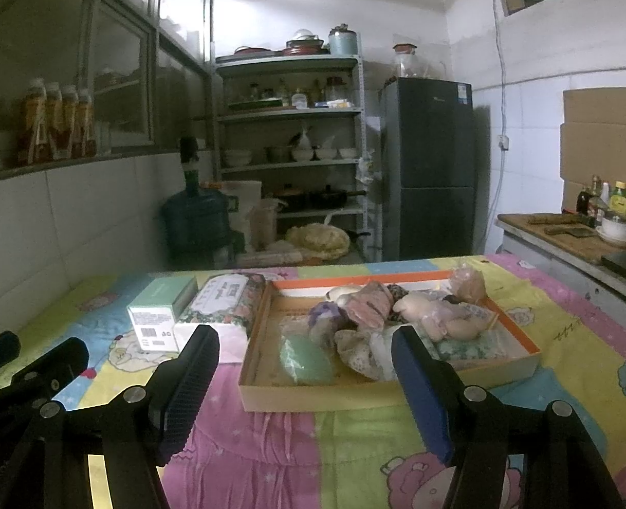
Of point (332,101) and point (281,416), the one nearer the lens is point (281,416).
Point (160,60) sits 1.2 meters from the camera.
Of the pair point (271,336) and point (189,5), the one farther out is point (189,5).
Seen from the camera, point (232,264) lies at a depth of 1.2 meters.
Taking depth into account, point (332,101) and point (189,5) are 1.3 meters apart.
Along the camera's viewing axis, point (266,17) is 2.0 meters out.
